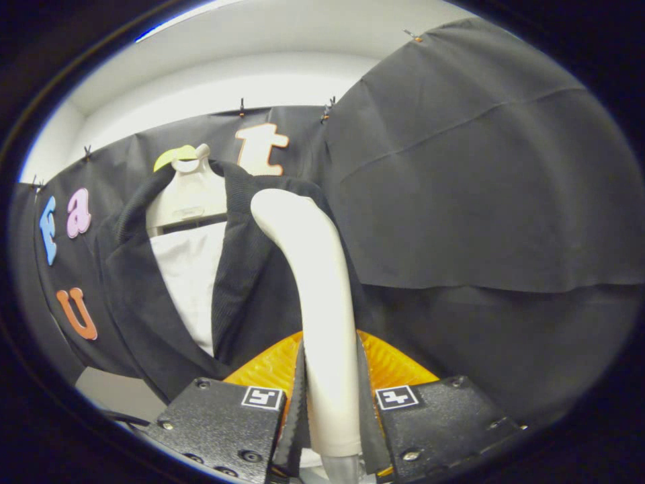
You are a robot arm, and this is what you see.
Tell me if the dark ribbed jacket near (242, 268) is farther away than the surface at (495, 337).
no
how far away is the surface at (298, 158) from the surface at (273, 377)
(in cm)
roughly 78.8 cm
